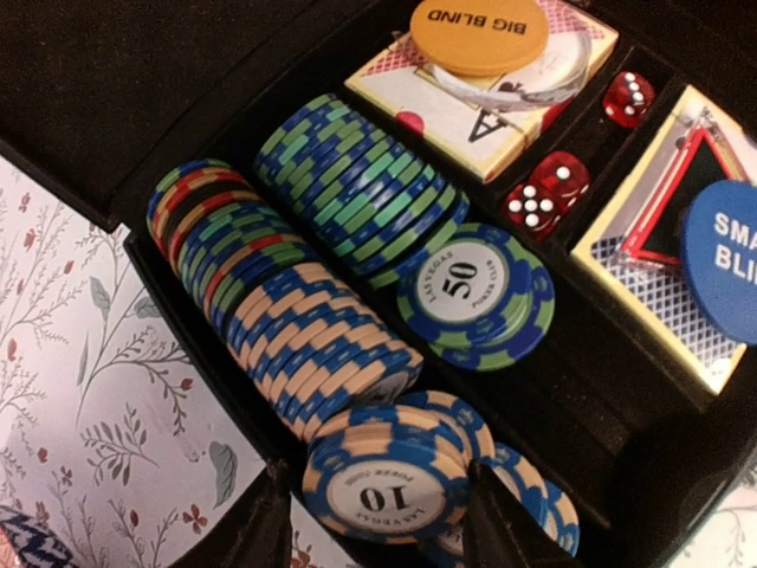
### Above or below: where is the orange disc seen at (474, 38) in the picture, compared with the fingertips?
above

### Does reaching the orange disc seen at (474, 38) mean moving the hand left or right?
right

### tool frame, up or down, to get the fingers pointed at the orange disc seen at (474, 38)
up

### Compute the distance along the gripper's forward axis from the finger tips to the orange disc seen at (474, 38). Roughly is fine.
about 3 inches

